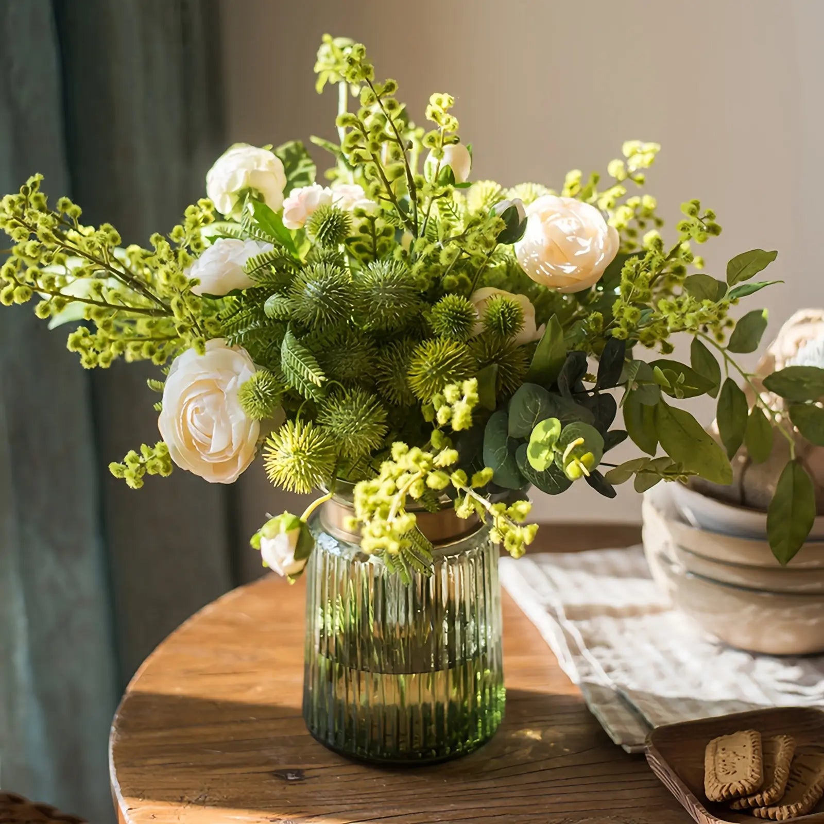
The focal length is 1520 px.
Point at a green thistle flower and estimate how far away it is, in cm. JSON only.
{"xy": [354, 421], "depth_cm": 99.3}
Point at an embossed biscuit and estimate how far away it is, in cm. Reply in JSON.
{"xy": [733, 766], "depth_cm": 110.1}
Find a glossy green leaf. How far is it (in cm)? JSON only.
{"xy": [791, 513], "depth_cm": 112.4}
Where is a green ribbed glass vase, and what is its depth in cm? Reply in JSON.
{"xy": [402, 648], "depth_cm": 112.7}
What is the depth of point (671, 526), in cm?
127.4
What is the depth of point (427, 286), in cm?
101.9
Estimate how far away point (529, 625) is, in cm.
138.6
